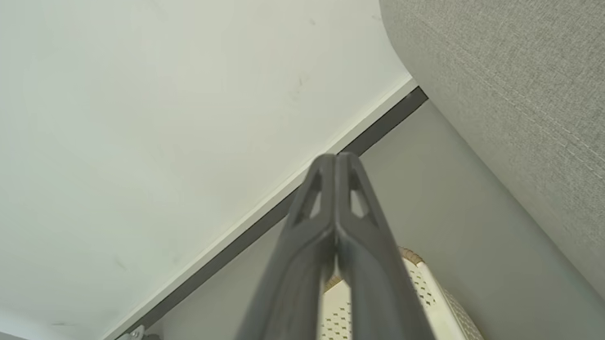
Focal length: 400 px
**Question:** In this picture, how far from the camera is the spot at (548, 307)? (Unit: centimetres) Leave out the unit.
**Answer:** 44.0

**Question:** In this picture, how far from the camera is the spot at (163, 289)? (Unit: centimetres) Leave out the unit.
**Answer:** 98.6

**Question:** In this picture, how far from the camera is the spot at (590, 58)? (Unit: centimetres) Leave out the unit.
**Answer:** 19.0

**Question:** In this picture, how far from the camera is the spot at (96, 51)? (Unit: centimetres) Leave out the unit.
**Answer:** 64.2

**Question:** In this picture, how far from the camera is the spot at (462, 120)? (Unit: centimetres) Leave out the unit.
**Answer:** 33.8

